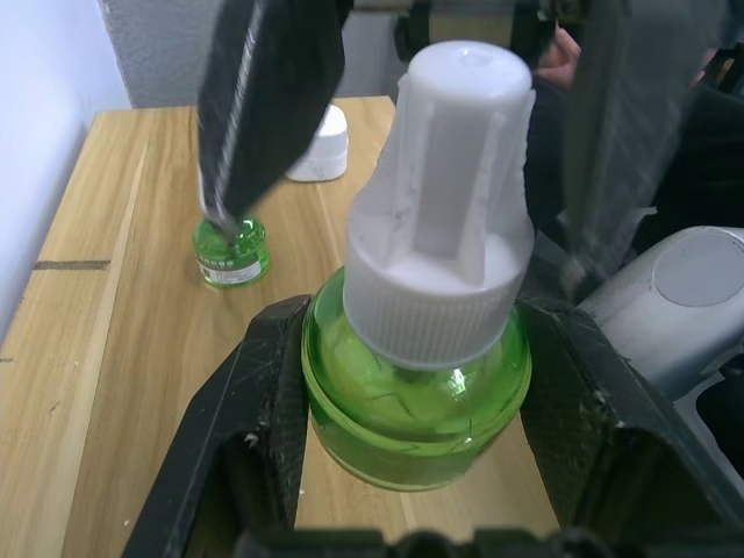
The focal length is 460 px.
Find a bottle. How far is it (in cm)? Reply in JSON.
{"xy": [416, 363], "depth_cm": 6.4}
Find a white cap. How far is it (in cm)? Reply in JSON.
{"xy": [440, 233], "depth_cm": 5.6}
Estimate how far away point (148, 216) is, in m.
0.32
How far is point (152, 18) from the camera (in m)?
0.58
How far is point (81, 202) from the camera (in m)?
0.33
